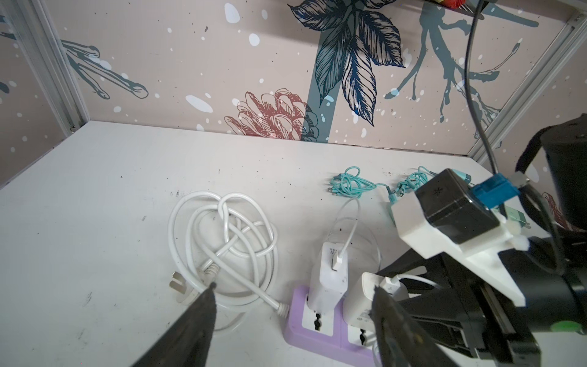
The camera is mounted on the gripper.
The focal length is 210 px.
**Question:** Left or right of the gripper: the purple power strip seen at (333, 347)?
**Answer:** Right

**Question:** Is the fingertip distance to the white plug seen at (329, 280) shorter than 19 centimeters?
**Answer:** Yes

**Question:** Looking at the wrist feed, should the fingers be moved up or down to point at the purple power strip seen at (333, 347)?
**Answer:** Down

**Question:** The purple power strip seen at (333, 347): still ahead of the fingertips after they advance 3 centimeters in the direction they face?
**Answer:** Yes

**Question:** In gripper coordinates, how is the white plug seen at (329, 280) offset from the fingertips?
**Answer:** Right 3.6 centimeters, down 8.6 centimeters, forward 7.5 centimeters

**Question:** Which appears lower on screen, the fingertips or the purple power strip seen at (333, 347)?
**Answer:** The purple power strip seen at (333, 347)

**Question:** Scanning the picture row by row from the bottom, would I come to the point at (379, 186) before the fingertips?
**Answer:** No

